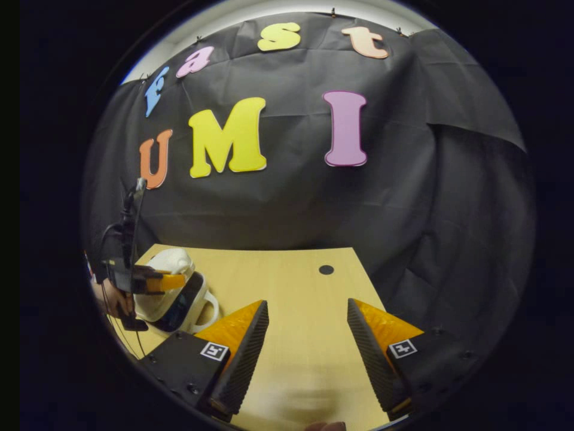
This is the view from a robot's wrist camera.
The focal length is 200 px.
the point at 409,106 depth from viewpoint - 58.0cm
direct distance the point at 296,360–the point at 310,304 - 21.3cm
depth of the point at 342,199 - 72.8cm
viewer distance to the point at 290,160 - 67.8cm
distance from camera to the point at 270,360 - 33.3cm
